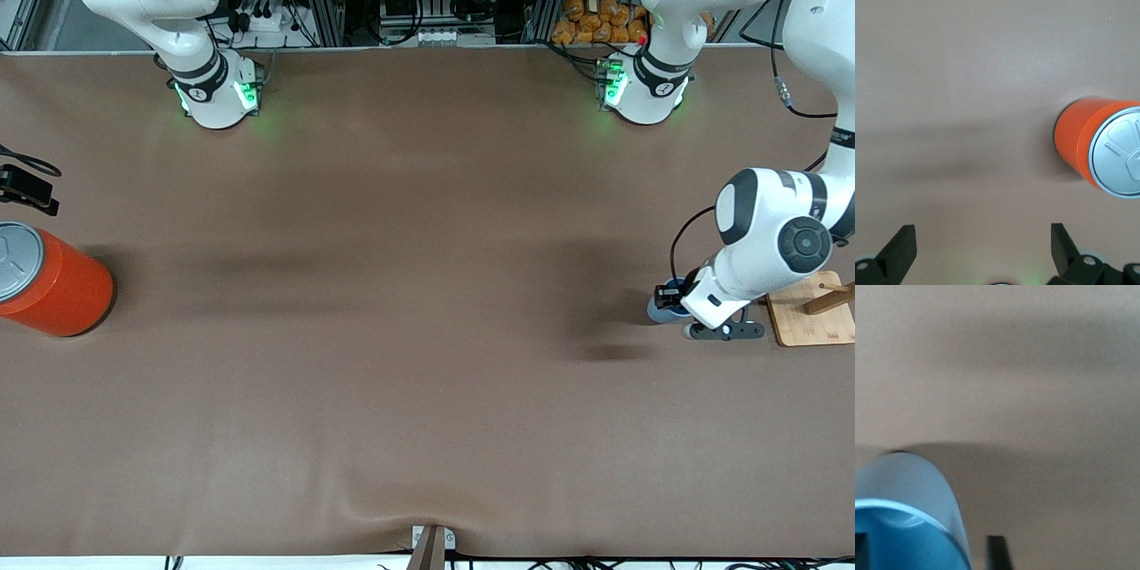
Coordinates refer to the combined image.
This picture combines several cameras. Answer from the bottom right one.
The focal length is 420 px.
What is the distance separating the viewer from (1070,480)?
10.46 inches

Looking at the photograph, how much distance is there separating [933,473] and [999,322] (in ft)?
0.305

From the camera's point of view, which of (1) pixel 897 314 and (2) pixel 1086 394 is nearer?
(1) pixel 897 314

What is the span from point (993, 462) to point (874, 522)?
0.262ft

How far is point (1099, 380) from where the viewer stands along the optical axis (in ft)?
0.822

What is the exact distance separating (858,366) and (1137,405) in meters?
0.167

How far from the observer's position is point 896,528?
9.91 inches

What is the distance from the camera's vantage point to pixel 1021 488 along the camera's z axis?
0.862 feet

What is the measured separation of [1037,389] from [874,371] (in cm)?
9.6

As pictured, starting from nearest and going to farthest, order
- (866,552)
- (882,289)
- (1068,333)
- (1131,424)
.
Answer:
(866,552), (882,289), (1068,333), (1131,424)

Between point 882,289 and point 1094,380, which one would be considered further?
point 1094,380

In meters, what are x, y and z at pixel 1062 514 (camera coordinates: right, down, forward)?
(0.041, 0.056, 0.271)

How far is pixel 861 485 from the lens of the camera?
0.570 feet

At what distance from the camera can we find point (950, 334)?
23.2 centimetres

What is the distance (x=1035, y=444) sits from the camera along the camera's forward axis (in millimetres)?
256

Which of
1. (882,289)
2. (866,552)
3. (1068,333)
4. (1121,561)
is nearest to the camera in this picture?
(866,552)

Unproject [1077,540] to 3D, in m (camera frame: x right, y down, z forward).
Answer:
(0.051, 0.073, 0.278)

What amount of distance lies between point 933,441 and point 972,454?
25 mm

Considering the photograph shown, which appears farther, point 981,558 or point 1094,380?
point 981,558

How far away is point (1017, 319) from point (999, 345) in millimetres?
17

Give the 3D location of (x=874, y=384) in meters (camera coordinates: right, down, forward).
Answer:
(-0.071, -0.025, 0.234)

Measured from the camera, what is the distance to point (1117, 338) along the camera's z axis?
24.6cm

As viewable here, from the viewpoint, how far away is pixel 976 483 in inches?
10.16
